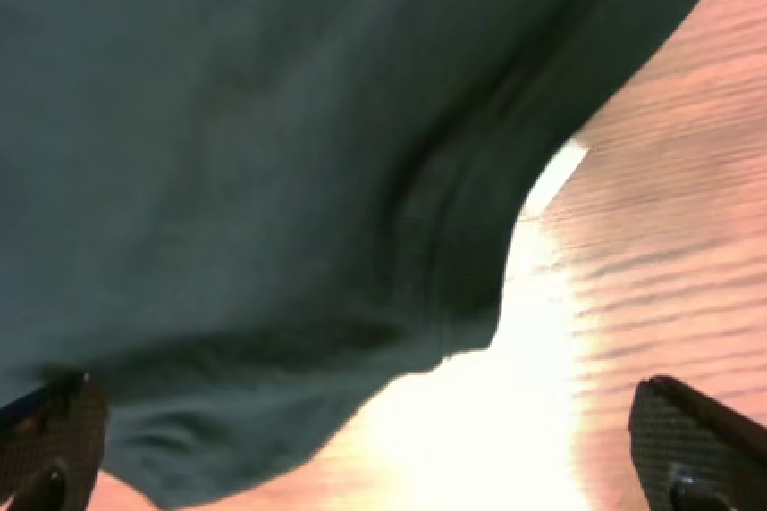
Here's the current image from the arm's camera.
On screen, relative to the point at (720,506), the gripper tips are higher.
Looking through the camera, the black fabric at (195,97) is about 20.8 centimeters away.
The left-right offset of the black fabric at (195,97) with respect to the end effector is 6.2 centimeters left.
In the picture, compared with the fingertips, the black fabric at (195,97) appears higher.
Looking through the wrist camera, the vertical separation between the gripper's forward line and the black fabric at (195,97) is 1.6 centimeters up.
